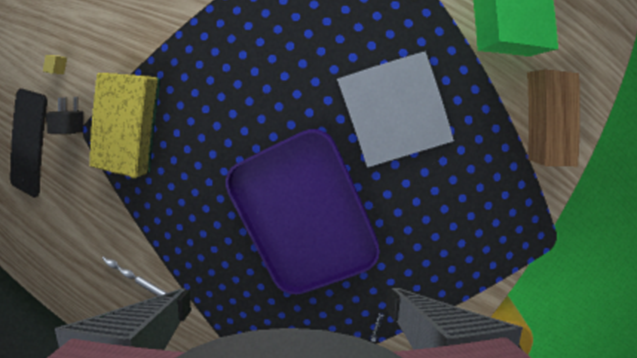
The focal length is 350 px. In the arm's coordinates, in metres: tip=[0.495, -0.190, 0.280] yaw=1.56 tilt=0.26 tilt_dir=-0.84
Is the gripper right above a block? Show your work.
Block: at (554, 118)
Going straight down, the gripper lands at: (328, 193)
Offset right in the image ≈ 0.220 m
Offset up in the image ≈ 0.093 m
Image right, in the arm's axes = (cos(yaw), sin(yaw)) = (cos(1.56), sin(1.56)) = (0.011, 1.000)
Image up, in the arm's axes = (-sin(yaw), cos(yaw)) = (-1.000, 0.011)
Move = offset right × image right + offset up × image up = 0.220 × (0.011, 1.000) + 0.093 × (-1.000, 0.011) = (-0.091, 0.221) m
Target = tip + move = (0.495, -0.190) + (-0.091, 0.221) = (0.404, 0.031) m
Distance to move = √((-0.091)² + 0.221²) = 0.239 m
Lined up (within 0.02 m)? 0.239 ≥ 0.02, so no
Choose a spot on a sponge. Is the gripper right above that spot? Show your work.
Sponge: at (123, 124)
Going straight down, the gripper lands at: (328, 193)
Offset right in the image ≈ -0.220 m
Offset up in the image ≈ 0.078 m
Image right, in the arm's axes = (cos(yaw), sin(yaw)) = (cos(1.56), sin(1.56)) = (0.011, 1.000)
Image up, in the arm's axes = (-sin(yaw), cos(yaw)) = (-1.000, 0.011)
Move = offset right × image right + offset up × image up = -0.220 × (0.011, 1.000) + 0.078 × (-1.000, 0.011) = (-0.080, -0.219) m
Target = tip + move = (0.495, -0.190) + (-0.080, -0.219) = (0.415, -0.409) m
Distance to move = √((-0.080)² + (-0.219)²) = 0.233 m
Lined up (within 0.02 m)? 0.233 ≥ 0.02, so no
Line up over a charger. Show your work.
Charger: at (66, 119)
Going straight down, the gripper lands at: (328, 193)
Offset right in the image ≈ -0.309 m
Offset up in the image ≈ 0.091 m
Image right, in the arm's axes = (cos(yaw), sin(yaw)) = (cos(1.56), sin(1.56)) = (0.011, 1.000)
Image up, in the arm's axes = (-sin(yaw), cos(yaw)) = (-1.000, 0.011)
Move = offset right × image right + offset up × image up = -0.309 × (0.011, 1.000) + 0.091 × (-1.000, 0.011) = (-0.094, -0.308) m
Target = tip + move = (0.495, -0.190) + (-0.094, -0.308) = (0.401, -0.498) m
Distance to move = √((-0.094)² + (-0.308)²) = 0.322 m
Lined up to begin with (within 0.02 m)? 0.322 ≥ 0.02, so no
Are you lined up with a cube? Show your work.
Cube: at (514, 17)
Going straight down, the gripper lands at: (328, 193)
Offset right in the image ≈ 0.165 m
Offset up in the image ≈ 0.177 m
Image right, in the arm's axes = (cos(yaw), sin(yaw)) = (cos(1.56), sin(1.56)) = (0.011, 1.000)
Image up, in the arm's axes = (-sin(yaw), cos(yaw)) = (-1.000, 0.011)
Move = offset right × image right + offset up × image up = 0.165 × (0.011, 1.000) + 0.177 × (-1.000, 0.011) = (-0.175, 0.167) m
Target = tip + move = (0.495, -0.190) + (-0.175, 0.167) = (0.320, -0.023) m
Distance to move = √((-0.175)² + 0.167²) = 0.242 m
Lined up (within 0.02 m)? 0.242 ≥ 0.02, so no
